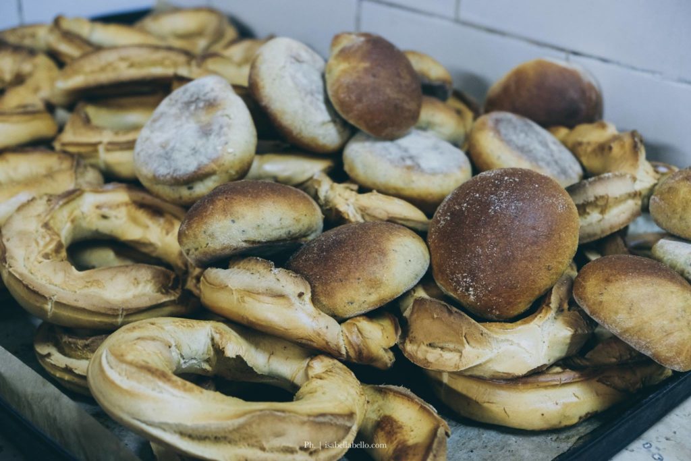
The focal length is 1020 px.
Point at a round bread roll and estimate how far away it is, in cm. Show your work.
Location: (502, 241)
Endpoints: (447, 293), (560, 185)
Size in the image = √((560 - 447)² + (293 - 185)²) = 156 px
Real size ≈ 9.0 cm
Depth = focal length · real size / size in the image = 1020 · 9.0 / 156 = 58.8 cm
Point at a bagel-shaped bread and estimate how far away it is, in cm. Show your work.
Location: (545, 394)
Endpoints: (443, 402), (669, 375)
Size in the image = √((669 - 443)² + (402 - 375)²) = 228 px
Real size ≈ 12.8 cm
Depth = focal length · real size / size in the image = 1020 · 12.8 / 228 = 57.3 cm
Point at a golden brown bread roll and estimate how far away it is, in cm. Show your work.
Location: (491, 339)
Endpoints: (399, 341), (591, 331)
Size in the image = √((591 - 399)² + (341 - 331)²) = 192 px
Real size ≈ 10.7 cm
Depth = focal length · real size / size in the image = 1020 · 10.7 / 192 = 56.8 cm
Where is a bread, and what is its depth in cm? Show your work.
Location: (295, 312)
Endpoints: (202, 275), (393, 355)
Size in the image = √((393 - 202)² + (355 - 275)²) = 207 px
Real size ≈ 11.6 cm
Depth = focal length · real size / size in the image = 1020 · 11.6 / 207 = 57.2 cm
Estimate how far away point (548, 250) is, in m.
0.58
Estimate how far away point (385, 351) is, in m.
0.58
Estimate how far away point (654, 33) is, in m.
0.75
